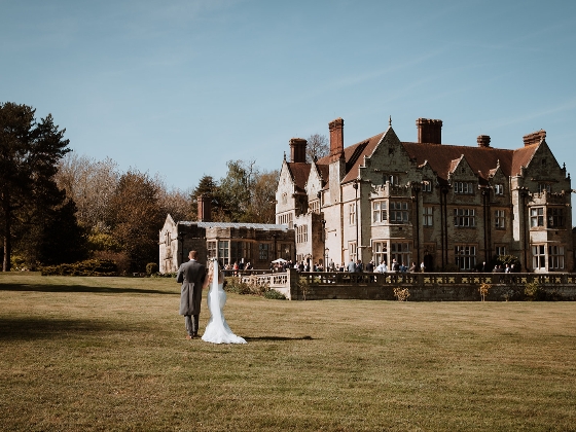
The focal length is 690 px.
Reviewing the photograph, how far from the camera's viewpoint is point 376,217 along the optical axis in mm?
42429

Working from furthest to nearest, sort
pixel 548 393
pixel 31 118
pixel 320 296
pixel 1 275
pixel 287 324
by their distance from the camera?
pixel 31 118, pixel 1 275, pixel 320 296, pixel 287 324, pixel 548 393

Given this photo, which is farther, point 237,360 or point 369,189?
point 369,189

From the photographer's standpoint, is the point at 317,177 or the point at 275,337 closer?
the point at 275,337

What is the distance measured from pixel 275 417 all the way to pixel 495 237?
40.1 metres

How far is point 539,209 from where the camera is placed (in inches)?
1823

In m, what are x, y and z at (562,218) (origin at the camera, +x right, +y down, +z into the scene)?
(18.66, 0.18, 46.47)

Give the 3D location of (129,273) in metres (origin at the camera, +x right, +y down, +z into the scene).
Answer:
(-12.62, 4.53, 54.68)

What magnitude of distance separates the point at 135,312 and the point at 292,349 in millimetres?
6835

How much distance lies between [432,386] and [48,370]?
589 cm

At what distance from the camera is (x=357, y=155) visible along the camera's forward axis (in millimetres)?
45879

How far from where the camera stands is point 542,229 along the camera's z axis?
1807 inches

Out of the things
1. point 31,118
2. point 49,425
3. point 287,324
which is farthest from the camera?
point 31,118

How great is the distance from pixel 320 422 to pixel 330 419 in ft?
0.61

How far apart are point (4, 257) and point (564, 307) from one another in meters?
35.1

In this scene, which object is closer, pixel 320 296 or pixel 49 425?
pixel 49 425

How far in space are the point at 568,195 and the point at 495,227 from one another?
5.60 m

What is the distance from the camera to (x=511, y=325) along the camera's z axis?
19.1 m

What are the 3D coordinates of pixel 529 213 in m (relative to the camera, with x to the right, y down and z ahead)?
(16.43, -0.18, 46.53)

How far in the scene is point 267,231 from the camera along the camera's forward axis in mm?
48836

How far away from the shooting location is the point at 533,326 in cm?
1899

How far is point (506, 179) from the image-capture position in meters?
47.1

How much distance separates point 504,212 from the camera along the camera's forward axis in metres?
46.6
